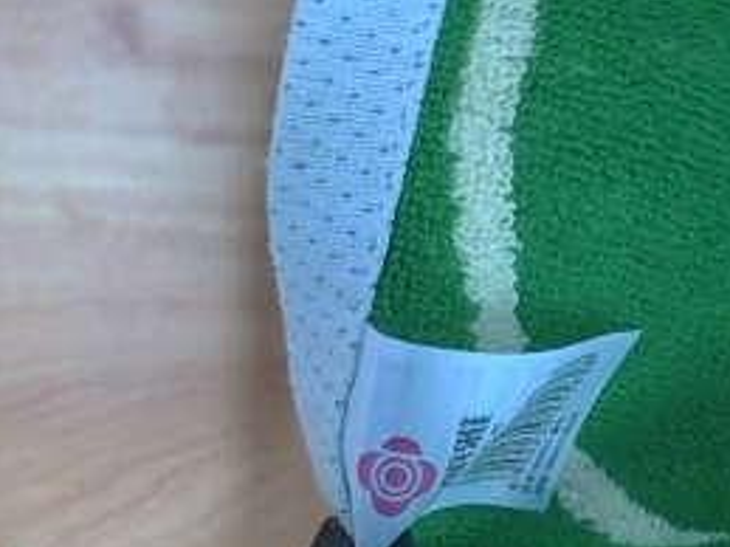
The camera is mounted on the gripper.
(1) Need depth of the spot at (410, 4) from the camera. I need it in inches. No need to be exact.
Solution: Its depth is about 6 in.
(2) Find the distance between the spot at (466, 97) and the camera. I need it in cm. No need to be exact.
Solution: 15 cm, roughly.
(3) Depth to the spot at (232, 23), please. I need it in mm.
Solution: About 144 mm.
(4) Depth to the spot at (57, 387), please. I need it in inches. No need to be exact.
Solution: About 6 in from the camera.
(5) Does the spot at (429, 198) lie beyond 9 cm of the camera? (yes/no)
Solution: Yes.
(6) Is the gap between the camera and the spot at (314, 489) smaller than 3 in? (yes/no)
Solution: No.
